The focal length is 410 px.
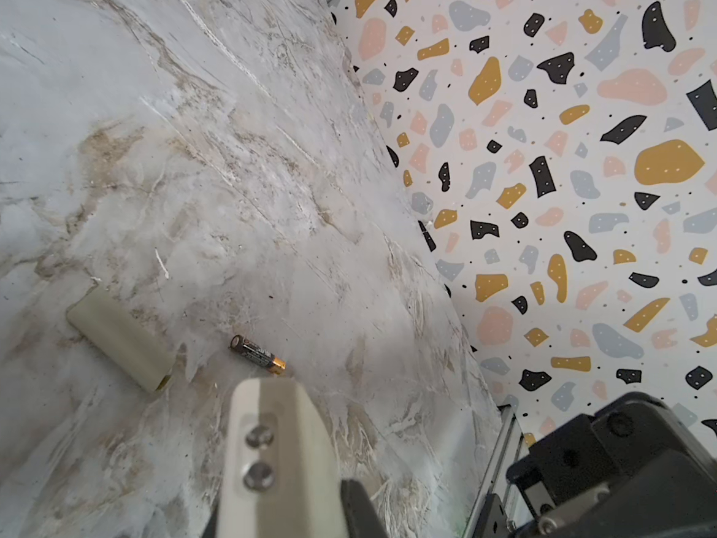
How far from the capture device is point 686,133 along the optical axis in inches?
23.80

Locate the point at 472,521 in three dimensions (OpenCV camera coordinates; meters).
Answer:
(0.114, 0.247, 0.456)

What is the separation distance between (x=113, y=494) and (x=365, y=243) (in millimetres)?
356

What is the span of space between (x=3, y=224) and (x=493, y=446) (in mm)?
594

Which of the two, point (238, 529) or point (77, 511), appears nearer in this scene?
point (238, 529)

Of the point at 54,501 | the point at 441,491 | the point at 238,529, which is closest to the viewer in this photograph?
the point at 238,529

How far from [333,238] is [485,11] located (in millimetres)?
457

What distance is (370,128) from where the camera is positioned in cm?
64.4

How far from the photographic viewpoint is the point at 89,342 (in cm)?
18.4

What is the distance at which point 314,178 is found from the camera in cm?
43.8

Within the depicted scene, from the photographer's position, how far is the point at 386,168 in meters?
0.631

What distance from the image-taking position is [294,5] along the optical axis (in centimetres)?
56.3

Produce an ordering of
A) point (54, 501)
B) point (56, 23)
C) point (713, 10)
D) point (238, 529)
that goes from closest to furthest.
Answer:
point (238, 529), point (54, 501), point (56, 23), point (713, 10)

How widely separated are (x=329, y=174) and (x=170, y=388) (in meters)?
0.309

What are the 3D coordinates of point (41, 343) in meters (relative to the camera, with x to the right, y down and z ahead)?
(-0.144, 0.032, 0.165)

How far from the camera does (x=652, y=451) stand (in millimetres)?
153

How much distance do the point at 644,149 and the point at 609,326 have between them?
22.7 centimetres

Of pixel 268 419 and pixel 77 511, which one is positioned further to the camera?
pixel 77 511

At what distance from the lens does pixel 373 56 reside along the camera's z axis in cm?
73.3

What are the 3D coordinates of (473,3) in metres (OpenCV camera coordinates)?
(0.165, -0.372, 0.666)

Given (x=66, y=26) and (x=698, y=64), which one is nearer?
(x=66, y=26)

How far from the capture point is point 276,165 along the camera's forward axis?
15.10 inches

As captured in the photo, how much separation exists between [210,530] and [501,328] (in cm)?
68.9
